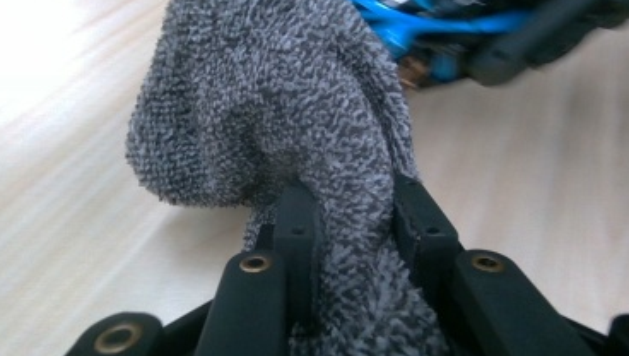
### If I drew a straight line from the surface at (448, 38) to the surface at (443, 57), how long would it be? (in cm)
0.6

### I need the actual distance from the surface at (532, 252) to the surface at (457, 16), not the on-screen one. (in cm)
12.0

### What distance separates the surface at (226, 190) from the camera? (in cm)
10.3

